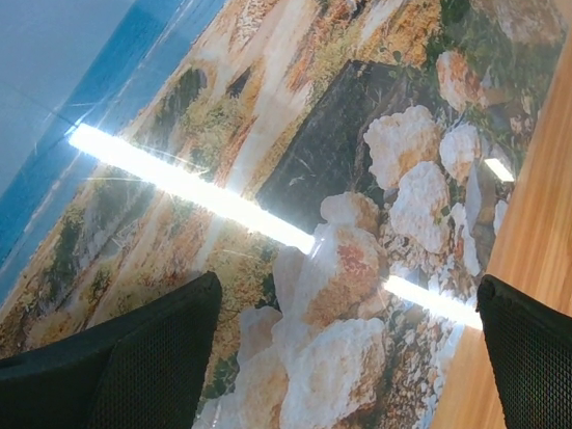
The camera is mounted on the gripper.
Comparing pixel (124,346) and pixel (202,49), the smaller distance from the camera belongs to pixel (124,346).
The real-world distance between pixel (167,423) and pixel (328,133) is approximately 12 cm.
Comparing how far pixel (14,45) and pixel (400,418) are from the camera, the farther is pixel (400,418).
